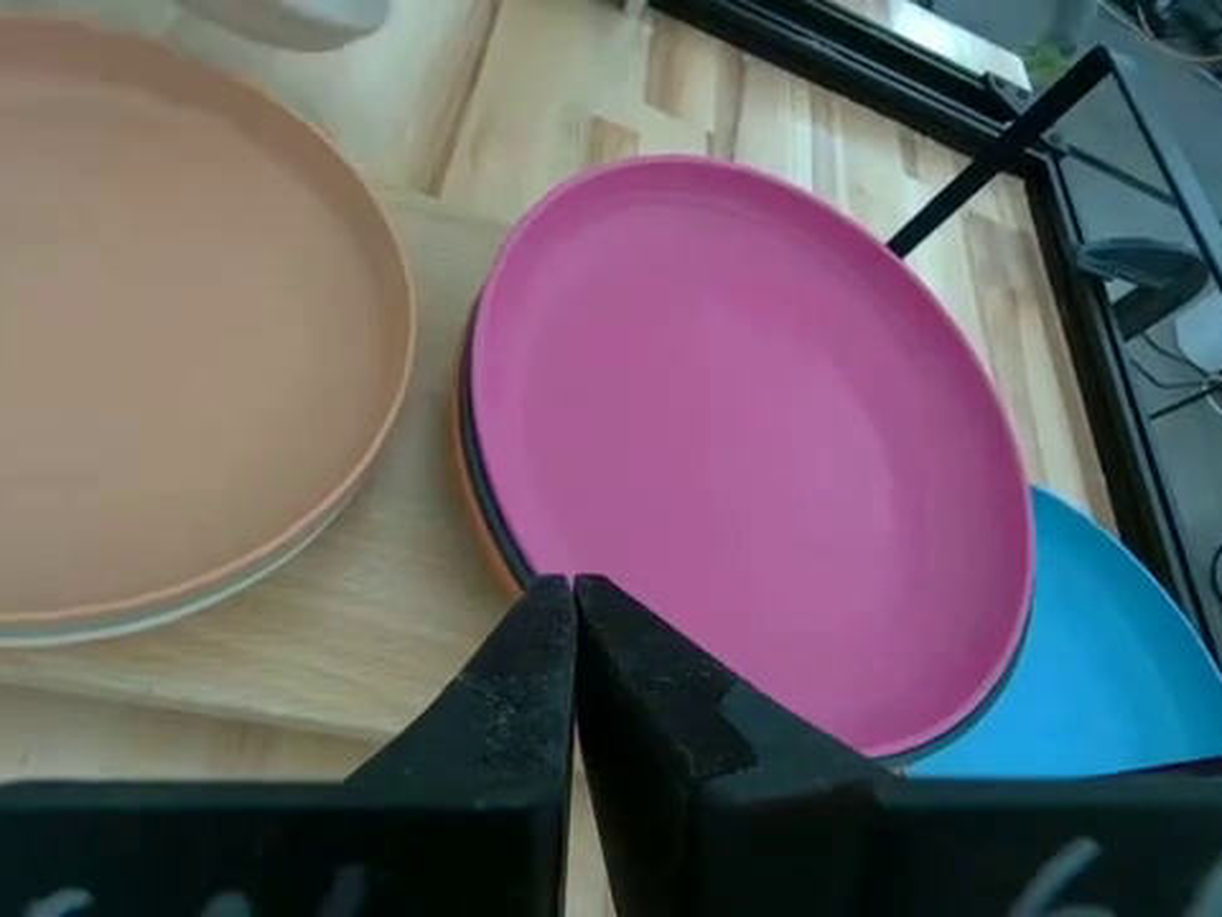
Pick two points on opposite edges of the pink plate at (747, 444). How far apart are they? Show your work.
Real span ≈ 19.3 cm
Opposite edges: (488, 281), (1030, 581)
Span in pixels = √((1030 − 488)² + (581 − 281)²) = 619 px
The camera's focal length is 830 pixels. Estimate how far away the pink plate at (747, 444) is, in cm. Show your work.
Distance from the camera = focal length × real span / span in pixels = 830 × 19.3 / 619 = 25.9 cm
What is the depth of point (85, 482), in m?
0.220
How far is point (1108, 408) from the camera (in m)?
0.460
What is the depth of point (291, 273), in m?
0.271
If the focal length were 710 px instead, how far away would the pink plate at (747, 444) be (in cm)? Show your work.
Distance from the camera = focal length × real span / span in pixels = 710 × 19.3 / 619 = 22.1 cm
